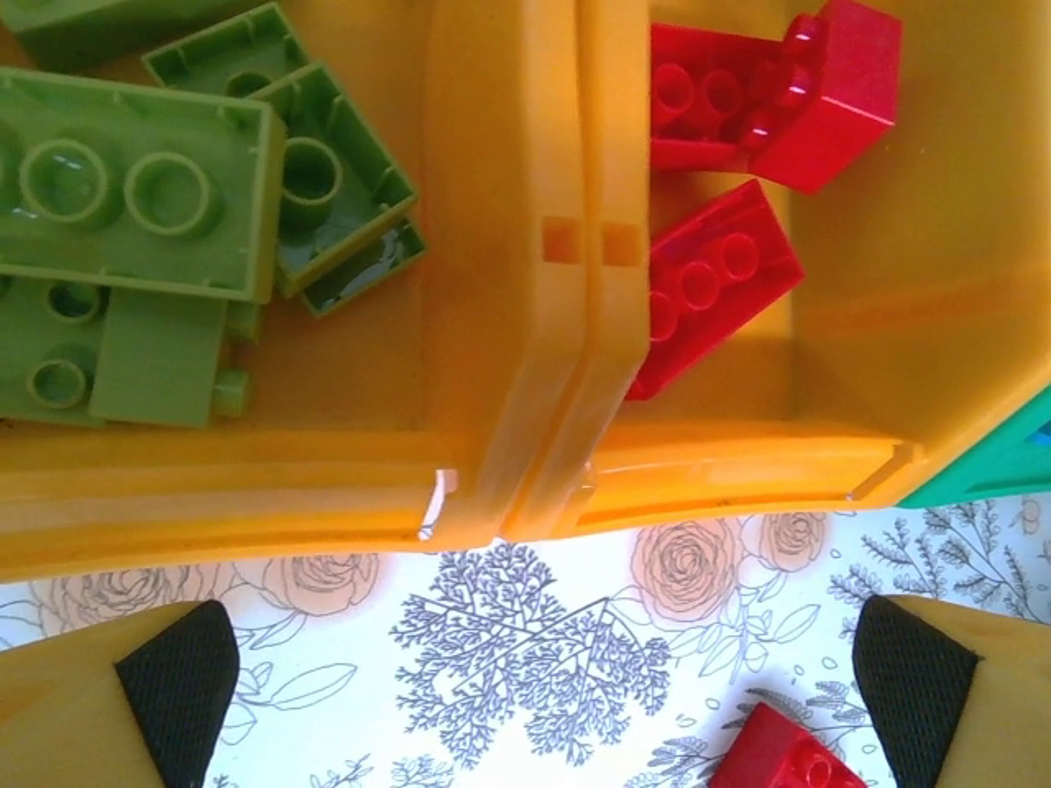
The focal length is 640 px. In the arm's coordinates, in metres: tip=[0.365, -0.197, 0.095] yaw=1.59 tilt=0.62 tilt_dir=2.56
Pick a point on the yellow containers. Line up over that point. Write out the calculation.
Yellow containers: pixel (493, 476)
Going straight down, the gripper lands at: (458, 566)
Offset right in the picture ≈ 0.001 m
Offset up in the picture ≈ 0.021 m
Picture right, in the arm's axes = (cos(yaw), sin(yaw)) = (cos(1.59), sin(1.59)) = (-0.019, 1.000)
Picture up, in the arm's axes = (-sin(yaw), cos(yaw)) = (-1.000, -0.019)
Move = offset right × picture right + offset up × picture up = 0.001 × (-0.019, 1.000) + 0.021 × (-1.000, -0.019) = (-0.021, 0.001) m
New position = tip + move = (0.365, -0.197) + (-0.021, 0.001) = (0.344, -0.196) m
Length of the move = √((-0.021)² + 0.001²) = 0.021 m
Already lined up (within 0.02 m)? 0.021 ≥ 0.02, so no
